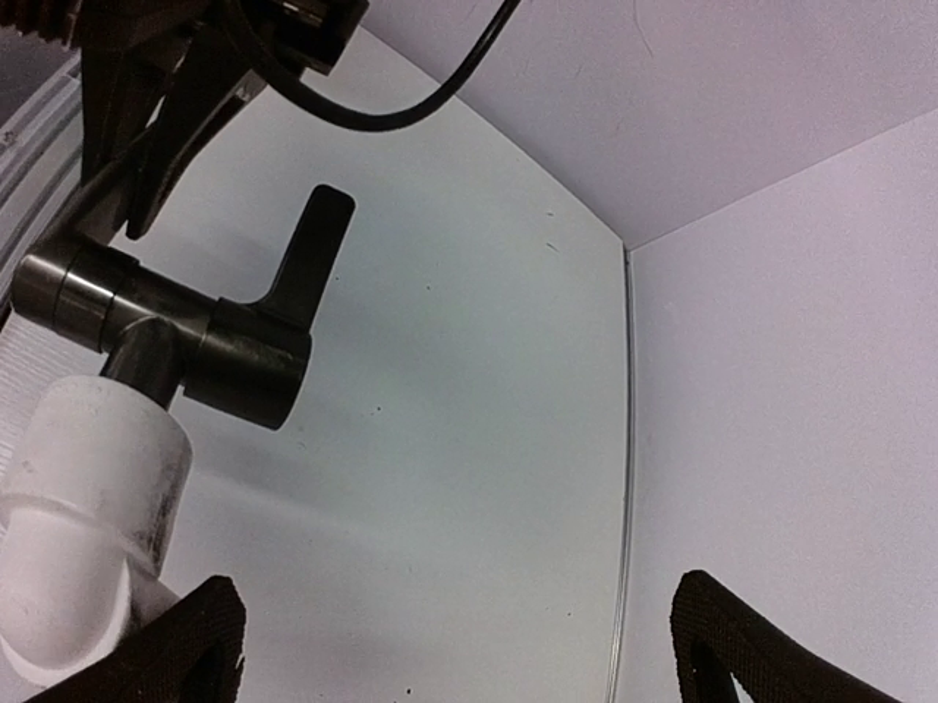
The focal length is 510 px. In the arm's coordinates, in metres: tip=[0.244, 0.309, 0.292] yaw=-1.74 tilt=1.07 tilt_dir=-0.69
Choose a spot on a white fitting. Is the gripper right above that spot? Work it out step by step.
White fitting: pixel (98, 469)
Going straight down, the gripper lands at: (178, 552)
Error right in the picture ~ -0.070 m
Error up in the picture ~ 0.019 m
Picture right, in the arm's axes = (cos(yaw), sin(yaw)) = (cos(-1.74), sin(-1.74)) = (-0.168, -0.986)
Picture up, in the arm's axes = (-sin(yaw), cos(yaw)) = (0.986, -0.168)
Move = error right * picture right + error up * picture up = -0.070 * (-0.168, -0.986) + 0.019 * (0.986, -0.168) = (0.030, 0.066) m
New position = tip + move = (0.244, 0.309) + (0.030, 0.066) = (0.274, 0.375) m
Length of the move = sqrt(0.030**2 + 0.066**2) = 0.072 m
Lined up (within 0.02 m)? 0.072 >= 0.02, so no
